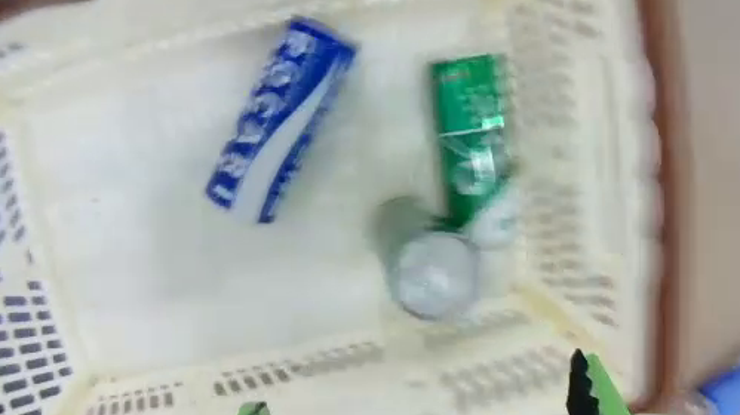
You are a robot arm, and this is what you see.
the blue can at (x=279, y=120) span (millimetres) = 130
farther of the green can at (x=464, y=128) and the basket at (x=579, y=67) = green can
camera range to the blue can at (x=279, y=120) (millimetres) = 323
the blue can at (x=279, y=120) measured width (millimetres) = 48
